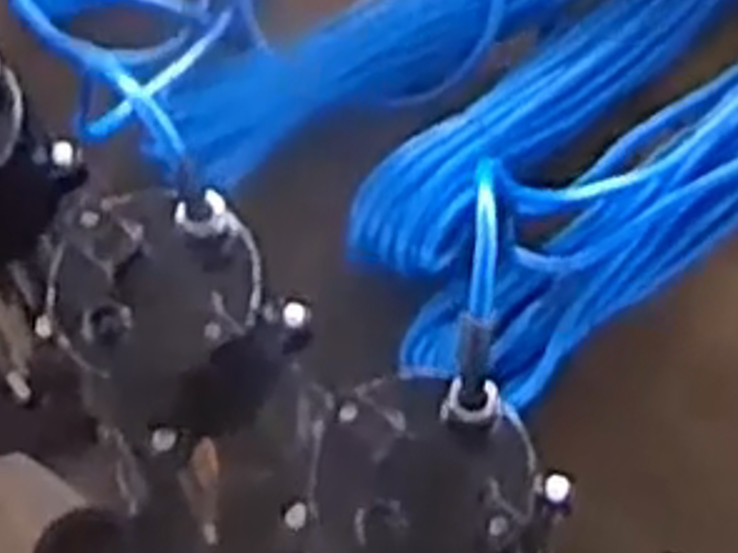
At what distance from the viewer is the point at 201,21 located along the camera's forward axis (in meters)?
0.953

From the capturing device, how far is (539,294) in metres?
0.843

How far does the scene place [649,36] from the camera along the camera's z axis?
893 mm

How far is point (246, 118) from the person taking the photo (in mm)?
916

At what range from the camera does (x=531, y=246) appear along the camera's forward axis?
0.852m

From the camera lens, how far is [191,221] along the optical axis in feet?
2.093

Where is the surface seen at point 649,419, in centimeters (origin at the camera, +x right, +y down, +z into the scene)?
(15.2, 7.7, 86.2)

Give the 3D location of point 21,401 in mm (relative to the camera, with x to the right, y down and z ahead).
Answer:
(-182, 65, 845)

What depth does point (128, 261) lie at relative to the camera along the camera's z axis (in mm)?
654

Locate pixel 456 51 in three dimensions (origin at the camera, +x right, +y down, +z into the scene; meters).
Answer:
(0.050, -0.127, 0.902)

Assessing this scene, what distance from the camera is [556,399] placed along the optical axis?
2.848ft

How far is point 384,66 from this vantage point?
2.937 ft
